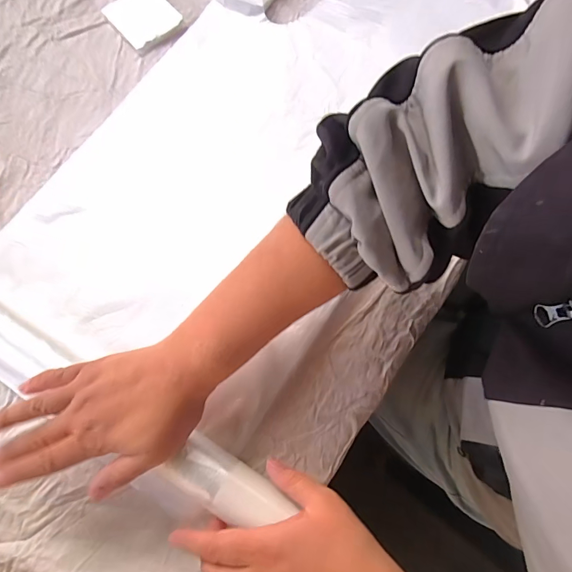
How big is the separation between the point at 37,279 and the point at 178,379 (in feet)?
0.66

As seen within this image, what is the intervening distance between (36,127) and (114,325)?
0.24 metres

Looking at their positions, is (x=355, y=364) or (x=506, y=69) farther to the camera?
(x=355, y=364)

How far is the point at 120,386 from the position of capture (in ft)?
0.87

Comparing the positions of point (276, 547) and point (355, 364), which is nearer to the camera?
point (276, 547)

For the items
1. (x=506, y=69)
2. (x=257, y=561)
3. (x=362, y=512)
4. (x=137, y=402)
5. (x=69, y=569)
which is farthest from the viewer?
(x=362, y=512)

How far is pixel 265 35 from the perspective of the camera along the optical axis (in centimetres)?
43.6

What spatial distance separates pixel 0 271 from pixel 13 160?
0.415 feet

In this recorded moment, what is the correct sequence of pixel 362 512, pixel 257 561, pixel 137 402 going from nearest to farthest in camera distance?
pixel 257 561, pixel 137 402, pixel 362 512

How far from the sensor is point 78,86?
1.451ft

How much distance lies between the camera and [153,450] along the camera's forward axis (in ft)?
0.83

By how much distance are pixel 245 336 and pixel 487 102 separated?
18.1 cm

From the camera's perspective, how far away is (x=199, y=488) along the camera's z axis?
0.27 meters

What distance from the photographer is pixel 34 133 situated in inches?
16.89

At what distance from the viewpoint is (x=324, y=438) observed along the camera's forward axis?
0.32m

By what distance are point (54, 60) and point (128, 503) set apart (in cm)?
46.8

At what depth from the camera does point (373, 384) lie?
325mm

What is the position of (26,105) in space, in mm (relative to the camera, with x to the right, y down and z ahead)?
(-276, -191, 441)

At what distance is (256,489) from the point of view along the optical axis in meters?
0.28

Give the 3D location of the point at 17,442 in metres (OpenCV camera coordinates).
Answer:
(-0.187, 0.111, 0.275)

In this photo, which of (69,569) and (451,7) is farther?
(451,7)

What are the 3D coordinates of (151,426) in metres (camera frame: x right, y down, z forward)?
(-0.088, 0.094, 0.255)
